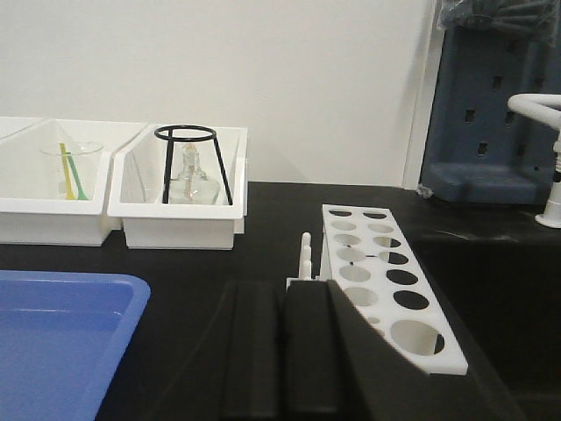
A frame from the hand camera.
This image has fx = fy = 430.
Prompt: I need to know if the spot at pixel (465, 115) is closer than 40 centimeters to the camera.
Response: no

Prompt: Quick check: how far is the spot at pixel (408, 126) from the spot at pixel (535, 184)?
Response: 22.3 centimeters

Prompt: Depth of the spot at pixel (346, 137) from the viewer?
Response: 78.3 centimeters

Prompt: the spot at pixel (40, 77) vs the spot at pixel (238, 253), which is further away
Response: the spot at pixel (40, 77)

